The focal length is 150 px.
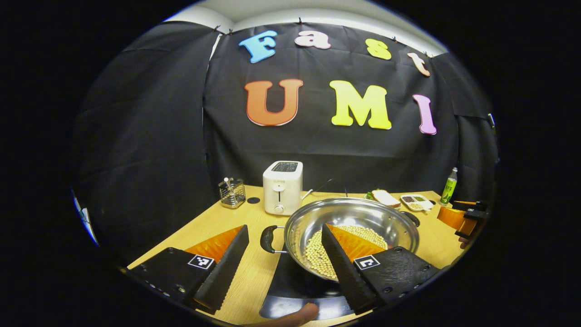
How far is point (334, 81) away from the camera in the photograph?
624mm

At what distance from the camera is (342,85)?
2.045 ft

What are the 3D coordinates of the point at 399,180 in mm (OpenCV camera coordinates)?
(626, 90, 655)

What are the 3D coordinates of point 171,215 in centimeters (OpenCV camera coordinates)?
(-59.9, 28.2, 51.5)

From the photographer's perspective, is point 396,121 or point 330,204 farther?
point 396,121

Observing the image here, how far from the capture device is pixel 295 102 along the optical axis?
664 millimetres

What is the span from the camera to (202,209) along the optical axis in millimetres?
694

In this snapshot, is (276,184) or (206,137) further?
(206,137)

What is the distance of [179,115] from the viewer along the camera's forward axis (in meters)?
0.543

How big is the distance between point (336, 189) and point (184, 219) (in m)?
0.854

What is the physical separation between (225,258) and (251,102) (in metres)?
0.761

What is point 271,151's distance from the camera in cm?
72.0

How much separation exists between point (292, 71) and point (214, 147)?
0.645 meters

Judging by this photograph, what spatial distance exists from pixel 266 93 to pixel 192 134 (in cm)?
46.4

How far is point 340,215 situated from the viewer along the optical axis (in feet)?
1.085

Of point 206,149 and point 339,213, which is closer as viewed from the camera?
point 339,213

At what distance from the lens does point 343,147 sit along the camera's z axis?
0.696m

